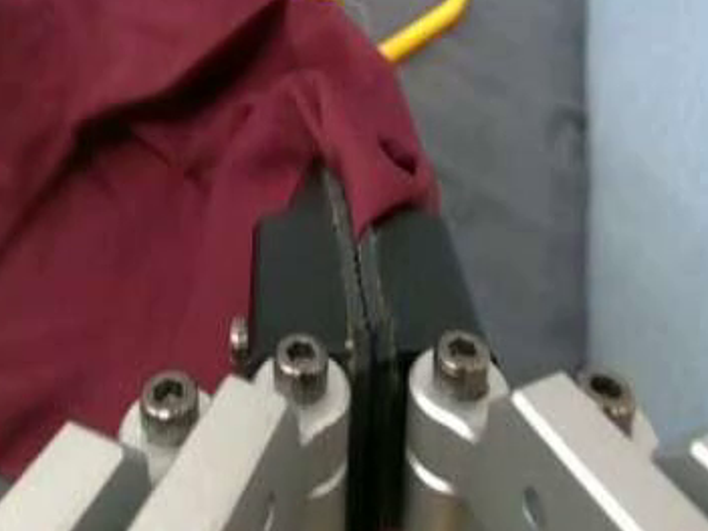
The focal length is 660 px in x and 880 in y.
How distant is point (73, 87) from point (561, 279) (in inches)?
10.81

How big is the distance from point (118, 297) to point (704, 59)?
11.55 inches

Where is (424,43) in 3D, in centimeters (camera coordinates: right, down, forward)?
(4.5, -11.0, 43.3)

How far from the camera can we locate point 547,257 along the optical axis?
0.394 meters

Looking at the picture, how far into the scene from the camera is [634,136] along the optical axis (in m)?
0.391

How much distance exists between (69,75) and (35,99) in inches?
0.69

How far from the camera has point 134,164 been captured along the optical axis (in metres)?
0.279

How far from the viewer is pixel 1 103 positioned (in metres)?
0.275

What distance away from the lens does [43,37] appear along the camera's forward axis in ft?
0.930

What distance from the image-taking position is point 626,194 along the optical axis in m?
0.382

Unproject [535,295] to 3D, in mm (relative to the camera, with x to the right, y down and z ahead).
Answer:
(99, 12, 381)

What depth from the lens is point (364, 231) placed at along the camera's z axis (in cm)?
11.9

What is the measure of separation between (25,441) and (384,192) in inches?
7.84

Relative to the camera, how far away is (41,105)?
0.911 ft

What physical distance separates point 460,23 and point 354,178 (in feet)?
1.169

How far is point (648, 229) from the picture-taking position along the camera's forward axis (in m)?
0.354

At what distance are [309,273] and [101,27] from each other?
0.213 meters

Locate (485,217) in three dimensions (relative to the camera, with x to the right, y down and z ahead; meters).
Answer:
(0.075, -0.022, 0.393)
